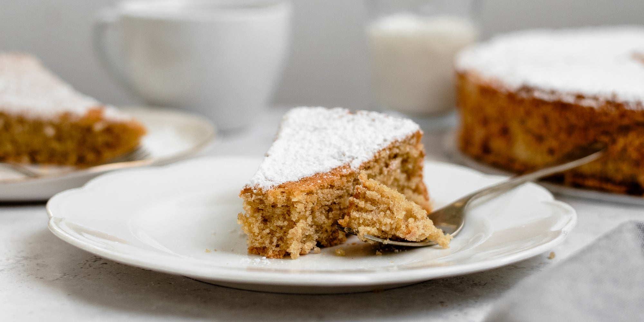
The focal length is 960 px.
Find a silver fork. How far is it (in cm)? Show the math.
Location: (459, 206)
Edge pixels: (349, 233), (606, 146)
Size in pixels = sqrt((606 - 349)^2 + (233 - 146)^2) = 271 px
Actual size: about 11.7 cm
Depth = focal length * actual size / size in pixels = 960 * 11.7 / 271 = 41.4 cm
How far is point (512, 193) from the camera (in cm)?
41.5
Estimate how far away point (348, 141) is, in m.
0.397
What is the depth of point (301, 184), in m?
0.368
